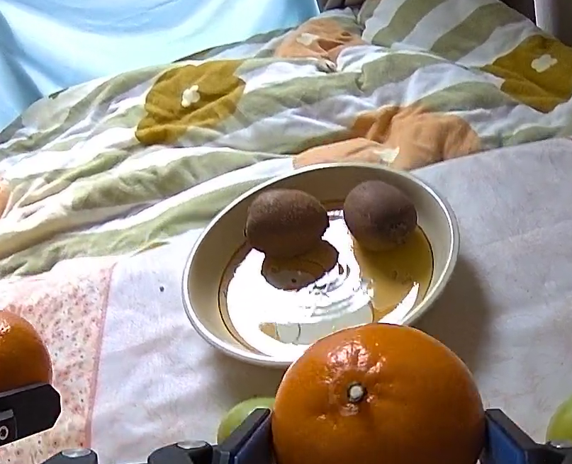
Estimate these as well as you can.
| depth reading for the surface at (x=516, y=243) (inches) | 14.6 |
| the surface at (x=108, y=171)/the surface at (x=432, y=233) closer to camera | surface at (x=432, y=233) |
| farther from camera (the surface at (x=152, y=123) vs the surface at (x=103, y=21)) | surface at (x=103, y=21) |
